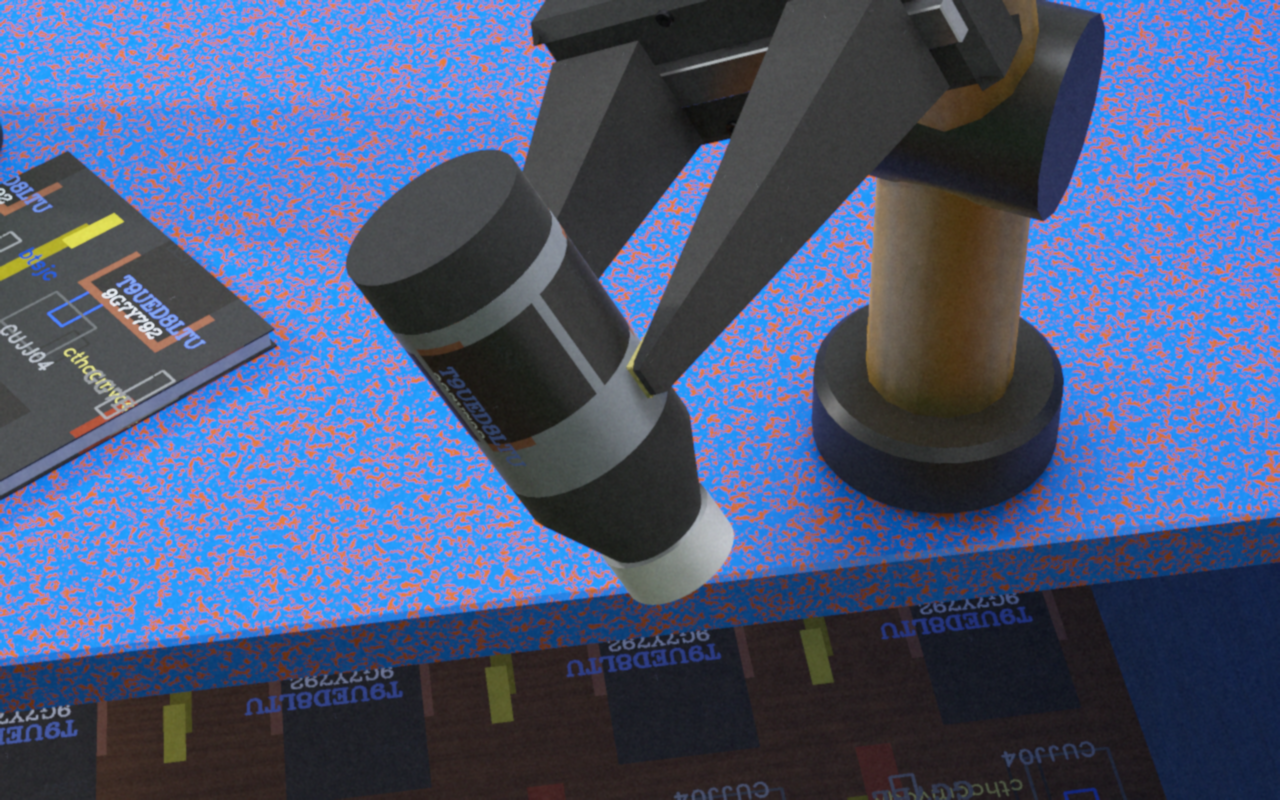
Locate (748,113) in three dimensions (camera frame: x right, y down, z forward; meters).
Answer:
(0.026, -0.070, 0.626)

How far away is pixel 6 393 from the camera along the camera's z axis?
1014 millimetres

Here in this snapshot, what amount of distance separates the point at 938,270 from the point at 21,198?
0.420 metres

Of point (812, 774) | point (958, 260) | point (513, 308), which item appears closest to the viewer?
point (513, 308)

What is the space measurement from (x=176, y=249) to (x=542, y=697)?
89.2 cm

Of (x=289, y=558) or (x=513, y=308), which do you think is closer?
(x=513, y=308)

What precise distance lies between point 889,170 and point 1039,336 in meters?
0.140

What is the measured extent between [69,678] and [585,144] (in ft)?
1.241

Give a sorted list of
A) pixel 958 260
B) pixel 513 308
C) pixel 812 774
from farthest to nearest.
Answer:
pixel 812 774, pixel 958 260, pixel 513 308

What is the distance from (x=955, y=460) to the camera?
948 mm

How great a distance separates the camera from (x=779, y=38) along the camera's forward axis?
64.0cm

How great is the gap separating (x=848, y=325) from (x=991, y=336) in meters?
0.077

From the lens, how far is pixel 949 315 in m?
0.924

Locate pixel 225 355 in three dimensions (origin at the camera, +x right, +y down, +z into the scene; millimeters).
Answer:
(-166, -18, 1028)

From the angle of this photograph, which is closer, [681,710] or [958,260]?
[958,260]

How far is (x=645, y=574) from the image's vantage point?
612 millimetres

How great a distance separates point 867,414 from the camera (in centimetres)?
96.1

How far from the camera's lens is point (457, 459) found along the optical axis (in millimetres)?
997

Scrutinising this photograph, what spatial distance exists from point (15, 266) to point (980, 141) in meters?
0.432

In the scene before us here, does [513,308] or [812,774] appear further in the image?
[812,774]

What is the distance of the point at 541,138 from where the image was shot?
675 mm

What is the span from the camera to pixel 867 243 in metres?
1.086

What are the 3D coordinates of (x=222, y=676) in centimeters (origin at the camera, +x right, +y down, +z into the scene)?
(-15.4, 10.2, 94.9)
